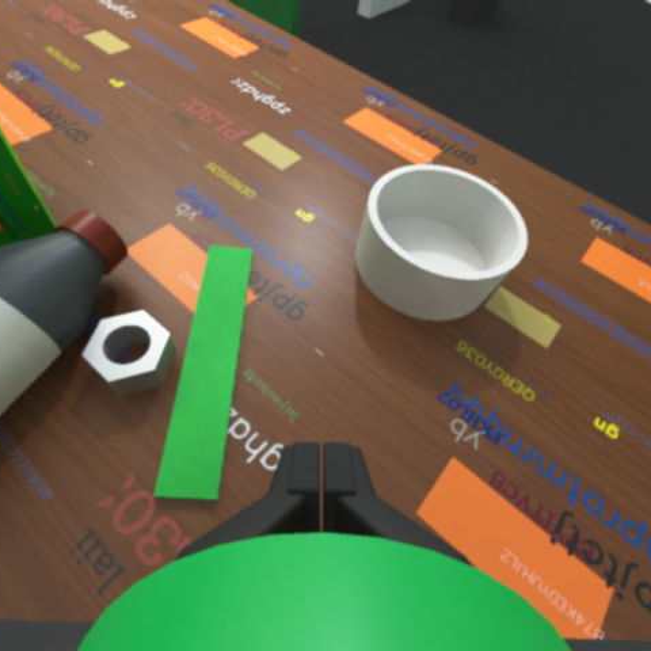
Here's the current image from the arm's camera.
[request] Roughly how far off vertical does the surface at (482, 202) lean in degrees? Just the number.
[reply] 2
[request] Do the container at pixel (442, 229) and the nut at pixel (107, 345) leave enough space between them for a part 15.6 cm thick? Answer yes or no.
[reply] no
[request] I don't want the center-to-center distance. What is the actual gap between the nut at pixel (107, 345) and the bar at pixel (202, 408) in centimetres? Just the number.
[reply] 0.6
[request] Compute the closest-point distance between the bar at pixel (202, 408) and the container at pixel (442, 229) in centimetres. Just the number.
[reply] 6.2
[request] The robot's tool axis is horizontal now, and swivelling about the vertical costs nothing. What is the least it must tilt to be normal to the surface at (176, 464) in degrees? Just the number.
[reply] 90
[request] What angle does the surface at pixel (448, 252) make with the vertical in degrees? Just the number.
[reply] 90
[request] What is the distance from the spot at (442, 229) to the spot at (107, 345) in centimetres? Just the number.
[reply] 20.7
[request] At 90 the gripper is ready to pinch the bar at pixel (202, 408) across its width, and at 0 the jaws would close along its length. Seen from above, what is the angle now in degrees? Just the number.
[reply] 89
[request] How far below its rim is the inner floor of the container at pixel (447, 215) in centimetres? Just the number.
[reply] 3.5
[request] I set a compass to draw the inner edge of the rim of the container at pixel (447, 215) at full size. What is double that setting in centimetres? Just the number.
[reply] 7.7
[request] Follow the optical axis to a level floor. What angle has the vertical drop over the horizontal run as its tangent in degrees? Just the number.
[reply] 57
